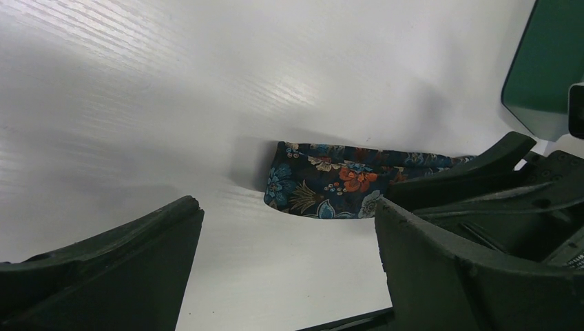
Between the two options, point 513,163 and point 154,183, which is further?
point 513,163

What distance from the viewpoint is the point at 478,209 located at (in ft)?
0.625

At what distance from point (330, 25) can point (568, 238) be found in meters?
0.200

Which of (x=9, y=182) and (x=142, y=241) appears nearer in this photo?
(x=142, y=241)

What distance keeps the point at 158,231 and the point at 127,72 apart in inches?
3.26

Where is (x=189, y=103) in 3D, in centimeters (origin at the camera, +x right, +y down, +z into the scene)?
(-5.8, -3.5, 16.2)

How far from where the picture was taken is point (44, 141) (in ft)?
0.422

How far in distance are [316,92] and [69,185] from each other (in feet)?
0.511

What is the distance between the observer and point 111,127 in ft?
0.467

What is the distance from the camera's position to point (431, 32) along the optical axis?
11.06 inches

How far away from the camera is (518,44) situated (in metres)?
0.417

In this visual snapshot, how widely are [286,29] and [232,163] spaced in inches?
3.55

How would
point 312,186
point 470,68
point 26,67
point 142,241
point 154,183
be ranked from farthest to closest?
point 470,68, point 312,186, point 154,183, point 26,67, point 142,241

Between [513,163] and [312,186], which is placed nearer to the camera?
[312,186]

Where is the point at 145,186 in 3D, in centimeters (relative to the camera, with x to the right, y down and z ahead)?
(-8.1, 0.9, 16.0)

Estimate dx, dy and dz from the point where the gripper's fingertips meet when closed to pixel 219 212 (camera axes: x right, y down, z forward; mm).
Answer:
(-45, 12, 44)

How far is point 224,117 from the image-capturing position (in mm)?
177

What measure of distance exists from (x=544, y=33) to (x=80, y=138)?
53.1 centimetres

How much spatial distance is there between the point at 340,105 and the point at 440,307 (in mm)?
177

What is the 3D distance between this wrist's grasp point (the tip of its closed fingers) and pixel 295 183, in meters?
0.049

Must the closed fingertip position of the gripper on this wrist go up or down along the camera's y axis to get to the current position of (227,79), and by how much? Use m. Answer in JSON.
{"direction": "up", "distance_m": 0.068}

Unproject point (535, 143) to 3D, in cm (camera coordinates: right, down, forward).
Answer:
(18.8, -2.0, 23.3)

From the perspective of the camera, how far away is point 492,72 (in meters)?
0.388

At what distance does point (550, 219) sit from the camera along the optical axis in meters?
0.184

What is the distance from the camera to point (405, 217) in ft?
0.364

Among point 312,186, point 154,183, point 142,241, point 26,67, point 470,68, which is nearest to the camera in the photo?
point 142,241

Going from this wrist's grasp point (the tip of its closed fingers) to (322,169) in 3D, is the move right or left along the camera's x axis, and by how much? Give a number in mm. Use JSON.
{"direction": "right", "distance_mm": 23}
